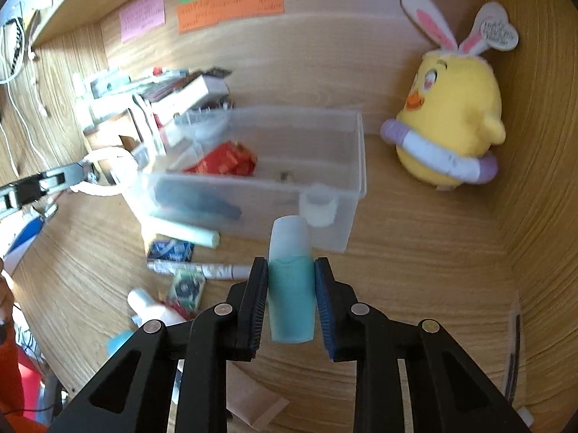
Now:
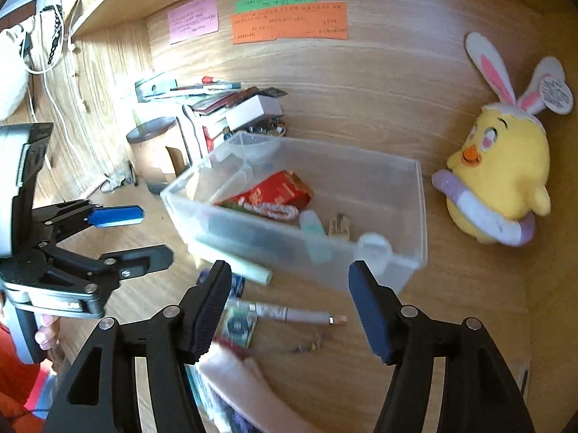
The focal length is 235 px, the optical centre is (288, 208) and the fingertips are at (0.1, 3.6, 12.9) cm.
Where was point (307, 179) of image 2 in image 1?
[251, 146]
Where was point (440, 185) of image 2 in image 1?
[385, 132]
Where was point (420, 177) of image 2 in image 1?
[360, 124]
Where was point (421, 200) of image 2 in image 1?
[360, 143]
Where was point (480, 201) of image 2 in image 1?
[428, 140]
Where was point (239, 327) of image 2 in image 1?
[186, 289]
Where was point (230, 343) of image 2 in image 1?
[177, 306]
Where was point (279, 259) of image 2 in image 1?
[226, 221]
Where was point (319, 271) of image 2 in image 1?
[265, 226]
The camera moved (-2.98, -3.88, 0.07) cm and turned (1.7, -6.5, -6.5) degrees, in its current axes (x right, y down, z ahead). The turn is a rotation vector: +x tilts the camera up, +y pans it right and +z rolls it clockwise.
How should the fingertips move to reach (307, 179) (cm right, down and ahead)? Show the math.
Same point in image 1: (251, 146)
Lens distortion: too large to triangulate
Depth: about 33.6 cm
Right of the camera = (x - centre x) * depth / focal length = (307 - 288) * 33.6 / 235 = 2.7 cm
Down from the camera = (y - centre y) * depth / focal length = (179 - 208) * 33.6 / 235 = -4.1 cm
From the fingertips = (right, down, depth) - fingertips = (2.7, -4.1, 33.6) - (0.1, 3.6, 12.9) = (2.6, -7.7, 20.7) cm
Would the fingertips close on that exact spot? no
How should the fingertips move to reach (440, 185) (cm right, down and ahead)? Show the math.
Same point in image 1: (385, 132)
Lens distortion: too large to triangulate
Depth: about 23.7 cm
Right of the camera: about 18.1 cm
Down from the camera: about -2.7 cm
From the fingertips = (right, down, depth) - fingertips = (18.1, -2.7, 23.7) - (0.1, 3.6, 12.9) = (18.0, -6.3, 10.8) cm
Would the fingertips close on that exact spot? no
